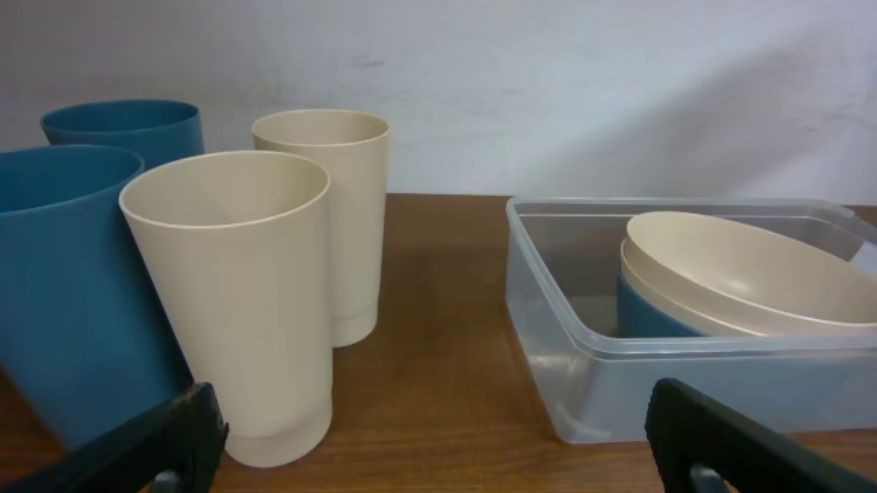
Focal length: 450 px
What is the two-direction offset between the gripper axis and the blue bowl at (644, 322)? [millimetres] right 148 mm; down 116 mm
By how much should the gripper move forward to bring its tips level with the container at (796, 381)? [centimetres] 12.8 cm
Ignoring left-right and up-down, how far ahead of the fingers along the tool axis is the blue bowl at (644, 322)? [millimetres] 192 mm
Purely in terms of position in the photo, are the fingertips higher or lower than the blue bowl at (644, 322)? lower
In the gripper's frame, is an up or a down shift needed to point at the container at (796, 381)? down
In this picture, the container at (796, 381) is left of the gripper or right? right
